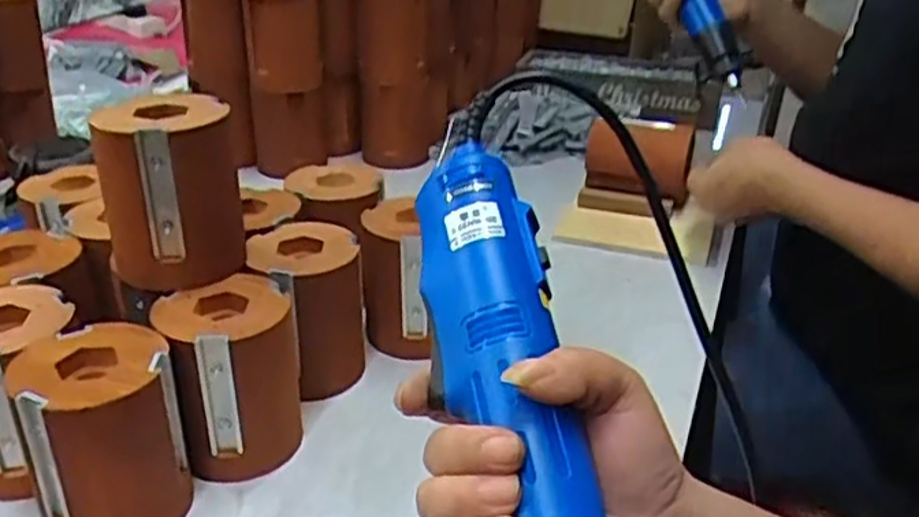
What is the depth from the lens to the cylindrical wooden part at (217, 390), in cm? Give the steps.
Edge pixels: (213, 283), (267, 474)
Physical size across the line of sight ≈ 12.0 cm
Size in pixels = √((267 − 213)² + (474 − 283)²) = 198 px
Focal length ≈ 820 px
Distance = focal length × physical size / size in pixels = 820 × 12.0 / 198 = 49.7 cm
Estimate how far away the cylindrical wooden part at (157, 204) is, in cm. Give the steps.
Edge pixels: (152, 95), (177, 291)
Physical size across the line of sight ≈ 12.0 cm
Size in pixels = √((177 − 152)² + (291 − 95)²) = 198 px
Distance = focal length × physical size / size in pixels = 820 × 12.0 / 198 = 49.7 cm
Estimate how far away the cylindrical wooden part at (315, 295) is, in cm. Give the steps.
Edge pixels: (283, 223), (352, 387)
Physical size across the line of sight ≈ 12.3 cm
Size in pixels = √((352 − 283)² + (387 − 223)²) = 178 px
Distance = focal length × physical size / size in pixels = 820 × 12.3 / 178 = 56.7 cm
